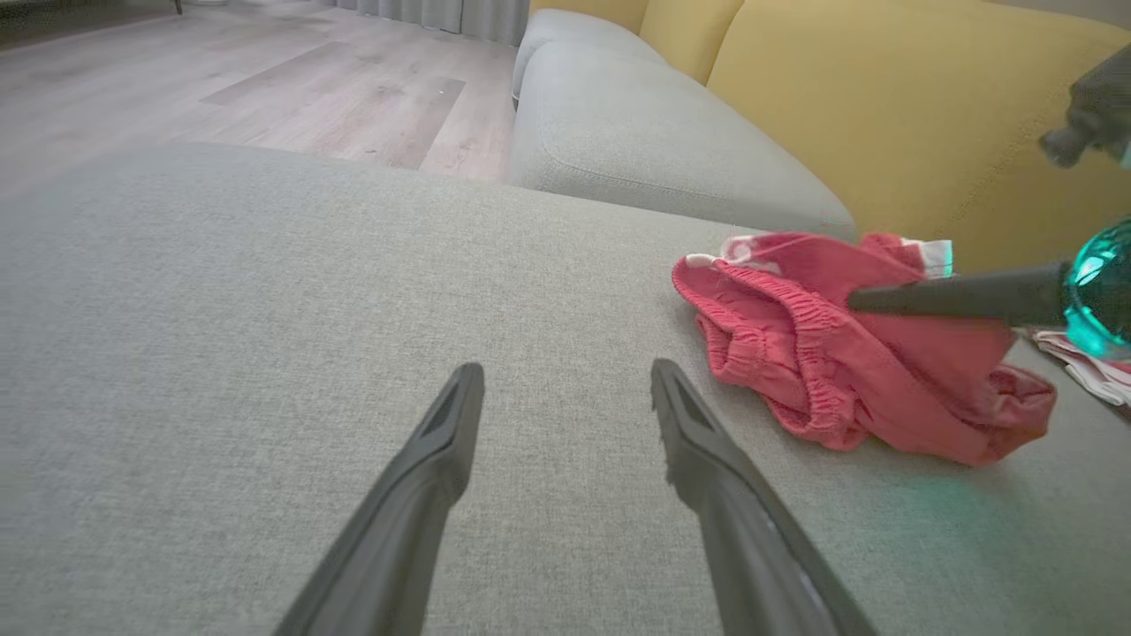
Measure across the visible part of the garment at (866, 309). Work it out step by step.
Real span: about 11.7 cm
Endpoints: (851, 449), (875, 234)
Apparent span = sqrt((875 - 851)^2 + (449 - 234)^2) = 216 px
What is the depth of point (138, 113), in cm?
116.5
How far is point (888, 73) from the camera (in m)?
0.733
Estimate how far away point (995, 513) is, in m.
0.217
